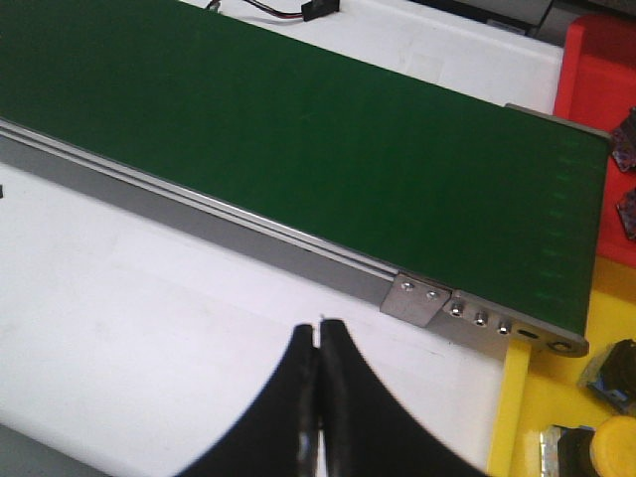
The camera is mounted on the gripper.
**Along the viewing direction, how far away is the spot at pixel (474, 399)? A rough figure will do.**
33 cm

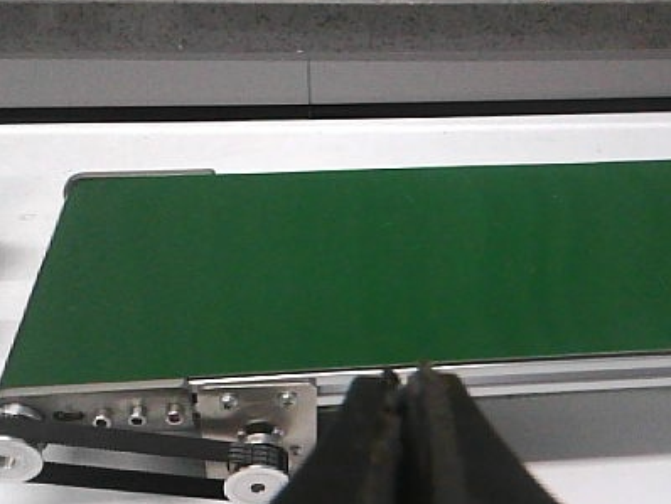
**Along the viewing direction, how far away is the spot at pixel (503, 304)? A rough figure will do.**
38 cm

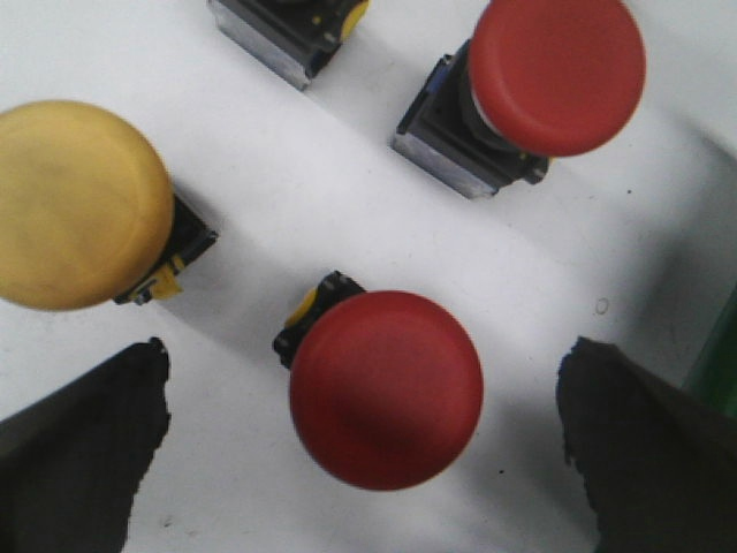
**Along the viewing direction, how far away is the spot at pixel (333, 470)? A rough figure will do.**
11 cm

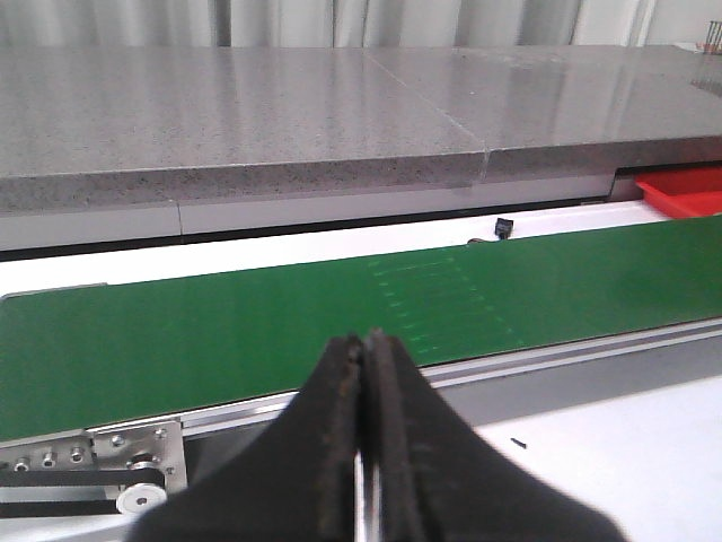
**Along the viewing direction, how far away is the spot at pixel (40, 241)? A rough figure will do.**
60 cm

